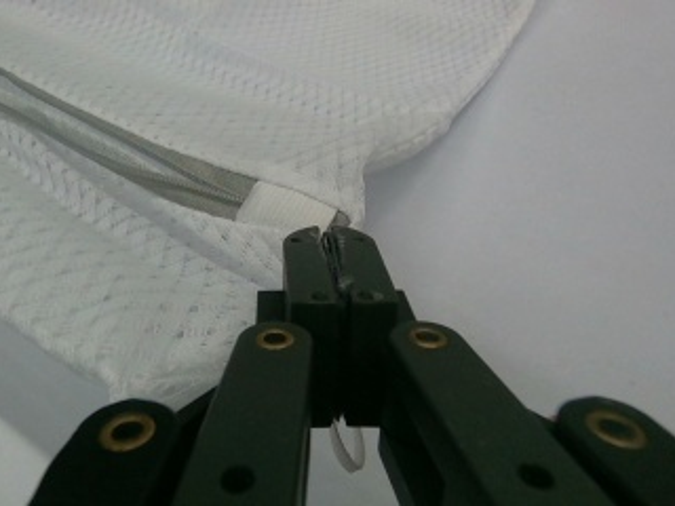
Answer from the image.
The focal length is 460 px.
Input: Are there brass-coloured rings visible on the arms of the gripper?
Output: Yes, brass-coloured rings are visible on the gripper's arms.
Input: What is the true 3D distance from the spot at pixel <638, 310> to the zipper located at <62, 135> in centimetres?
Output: Around 23.0 cm.
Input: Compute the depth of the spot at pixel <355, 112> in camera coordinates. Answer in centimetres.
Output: Roughly 21.5 cm from the viewpoint.
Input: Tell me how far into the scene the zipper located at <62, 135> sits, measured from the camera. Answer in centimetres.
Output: I'd estimate 18.3 cm.
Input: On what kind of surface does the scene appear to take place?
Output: The scene appears to take place on a plain, smooth, pale surface.
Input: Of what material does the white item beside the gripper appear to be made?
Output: White mesh fabric
